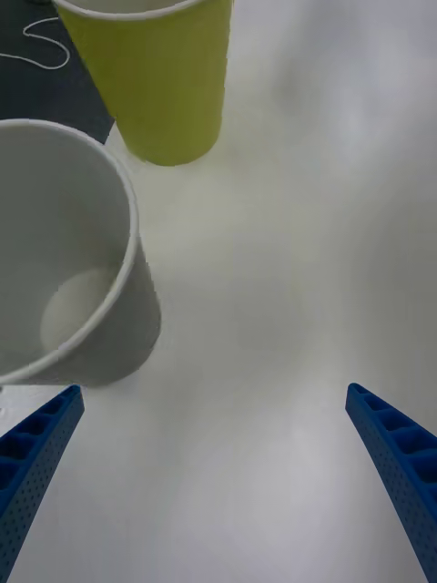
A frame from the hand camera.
Could you estimate how far the spot at pixel (91, 400) is from the camera? Measure in inches.
Answer:
Roughly 16.8 inches
Depth reading at the gray bin at pixel (127, 337)? Measure in inches.
Answer:
Roughly 12.2 inches
Please report the distance between the lens and the spot at pixel (308, 111). Measure in inches.
Answer:
Roughly 22.6 inches
How far is the gray bin at pixel (127, 337) located from the spot at pixel (308, 111)? Measure in inches.
Answer:
Roughly 18.9 inches
Quick sanity check: the spot at pixel (147, 485) more than 7 inches out from the camera? Yes or no?
Answer:
Yes
Out of the spot at pixel (377, 379) and the spot at pixel (246, 85), which one is the farther away?
Answer:
The spot at pixel (246, 85)
Roughly how far is the spot at pixel (147, 485) from the spot at pixel (246, 85) in the actual scene? Measure in inches.
Answer:
Roughly 24.1 inches
